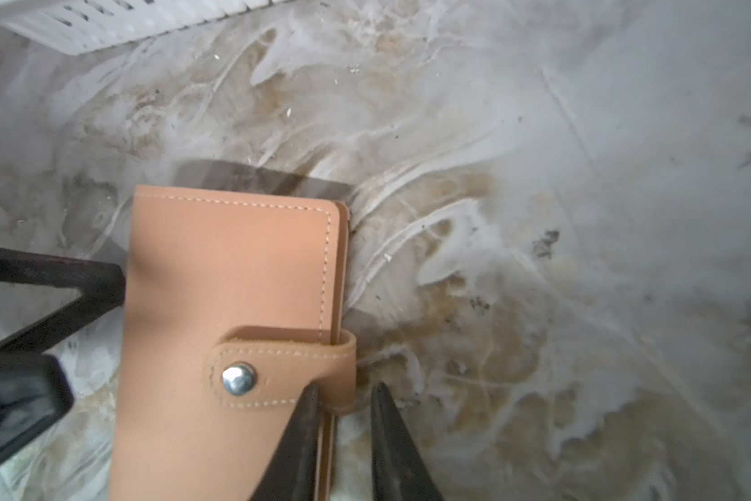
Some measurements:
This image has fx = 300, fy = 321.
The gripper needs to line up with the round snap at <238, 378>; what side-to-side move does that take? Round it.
left 3 centimetres
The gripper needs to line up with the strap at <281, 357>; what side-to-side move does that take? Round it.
left 2 centimetres
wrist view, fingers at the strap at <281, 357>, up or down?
up
